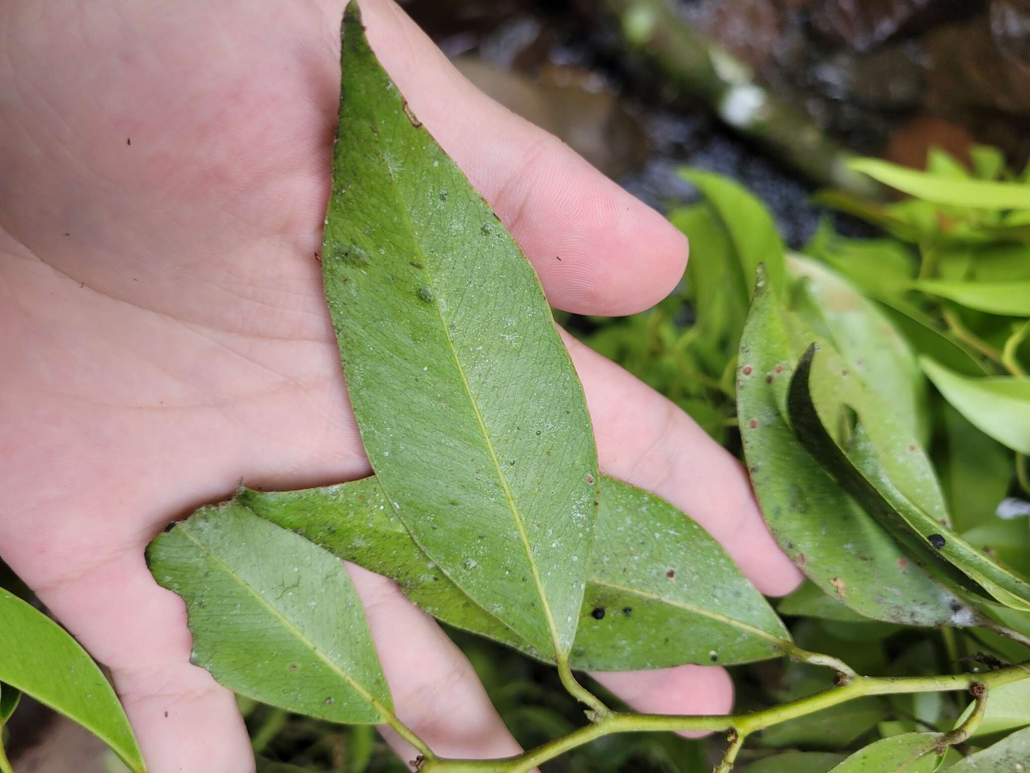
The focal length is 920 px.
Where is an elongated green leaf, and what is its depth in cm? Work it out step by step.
Pixel: (625, 576)
Opposite edges: (238, 498), (786, 630)
Apparent size = sqrt((786 - 238)**2 + (630 - 498)**2) = 564 px
Physical size ~ 10.2 cm
Distance from the camera = focal length * physical size / apparent size = 920 * 10.2 / 564 = 16.6 cm
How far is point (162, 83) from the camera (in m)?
0.147
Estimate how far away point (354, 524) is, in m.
0.158
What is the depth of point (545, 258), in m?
0.166
